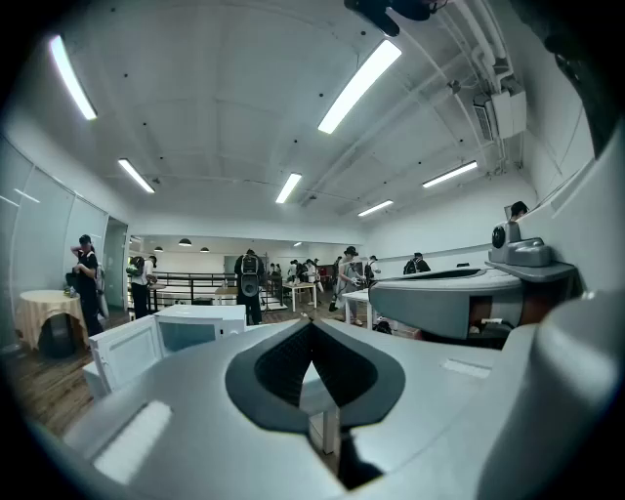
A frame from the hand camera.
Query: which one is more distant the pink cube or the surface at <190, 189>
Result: not in frame
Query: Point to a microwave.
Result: <186, 328>
